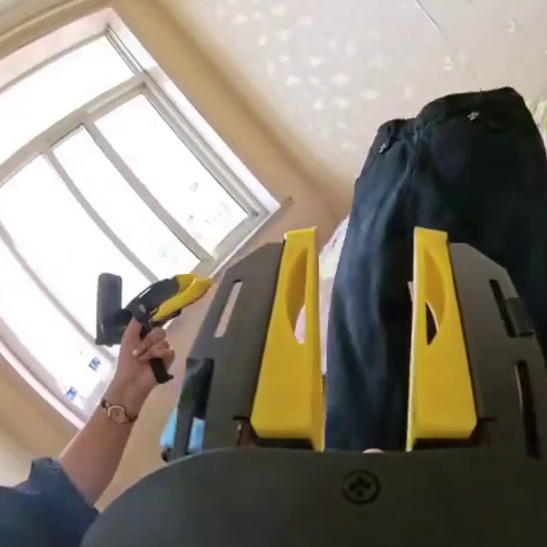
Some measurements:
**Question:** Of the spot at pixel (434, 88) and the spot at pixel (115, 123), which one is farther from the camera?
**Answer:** The spot at pixel (115, 123)

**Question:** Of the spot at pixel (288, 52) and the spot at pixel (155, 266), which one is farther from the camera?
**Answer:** The spot at pixel (155, 266)

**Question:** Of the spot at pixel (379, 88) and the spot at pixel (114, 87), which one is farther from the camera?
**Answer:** The spot at pixel (114, 87)

